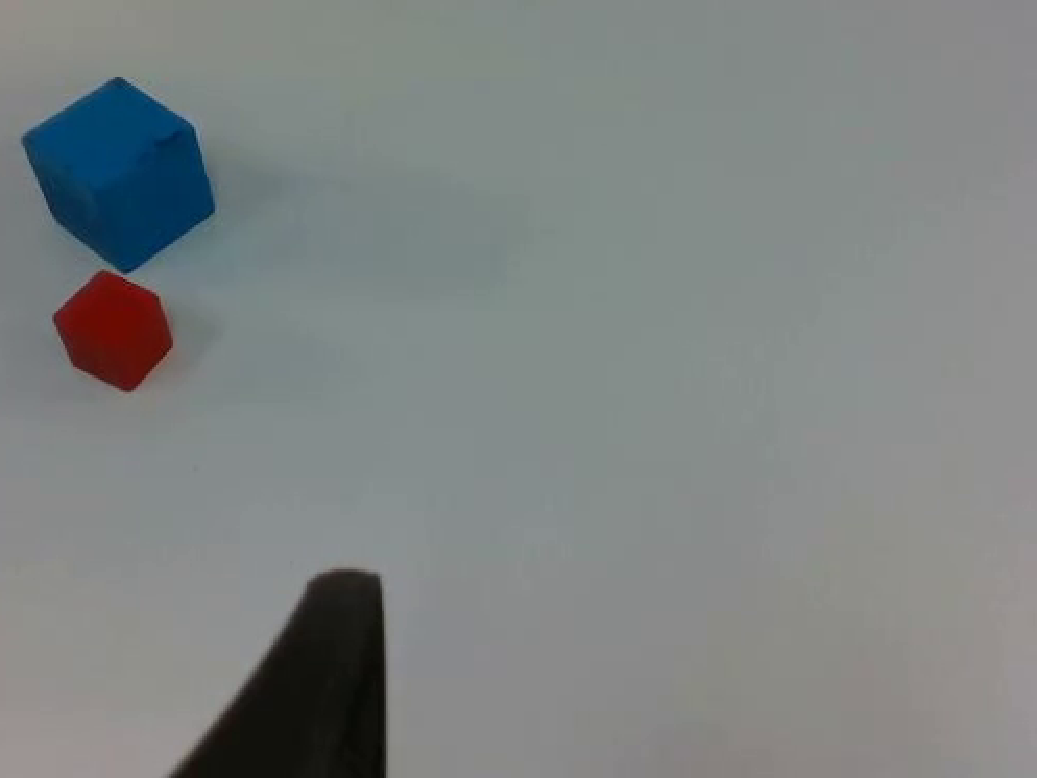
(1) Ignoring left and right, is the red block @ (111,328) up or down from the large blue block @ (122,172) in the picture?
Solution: down
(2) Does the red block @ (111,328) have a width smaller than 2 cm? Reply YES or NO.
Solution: NO
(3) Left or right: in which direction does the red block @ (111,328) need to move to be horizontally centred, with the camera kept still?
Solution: right
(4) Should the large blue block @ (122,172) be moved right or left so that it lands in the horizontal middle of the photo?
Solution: right
